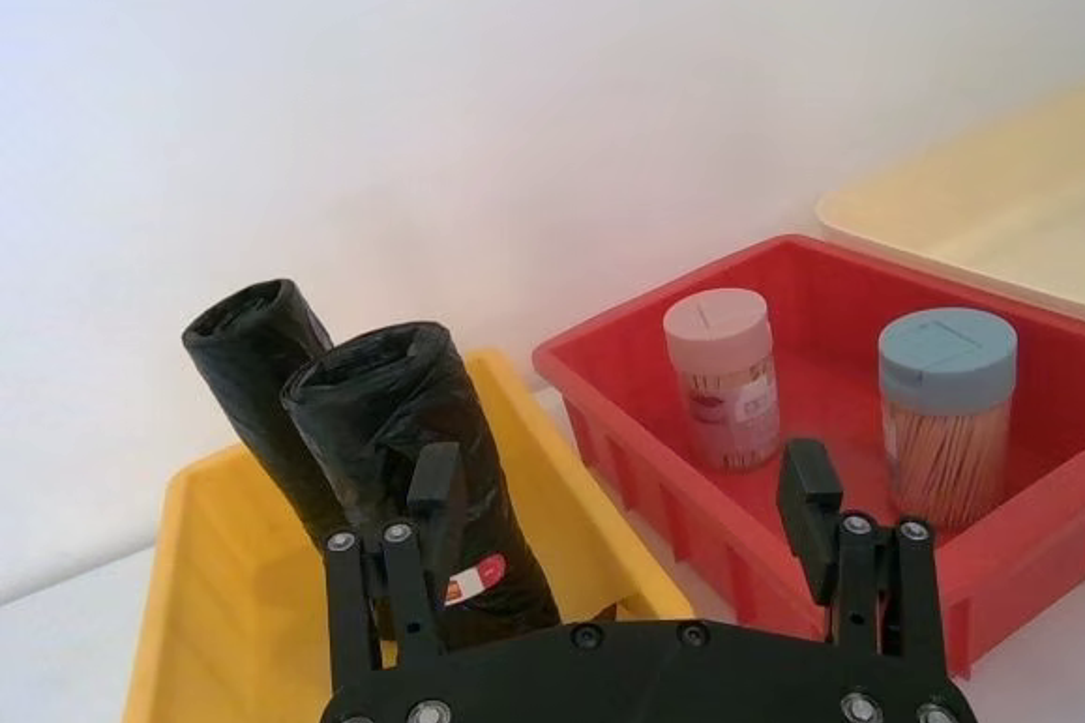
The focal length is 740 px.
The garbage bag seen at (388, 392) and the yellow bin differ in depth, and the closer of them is the garbage bag.
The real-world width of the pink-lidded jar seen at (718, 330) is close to 4.7cm.
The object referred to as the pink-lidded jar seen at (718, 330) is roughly 9.3cm long.
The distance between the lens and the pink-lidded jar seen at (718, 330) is 34.9cm.
